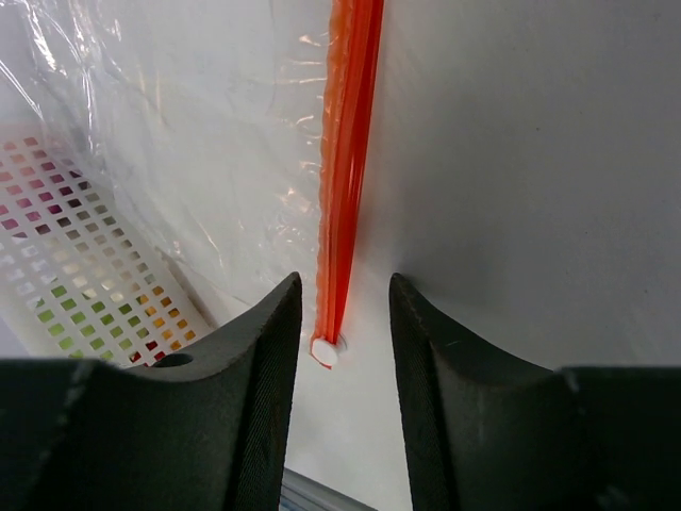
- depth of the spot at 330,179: 14.3 centimeters
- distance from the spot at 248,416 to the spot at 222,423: 1.4 centimeters
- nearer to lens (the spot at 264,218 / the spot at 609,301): The spot at 609,301
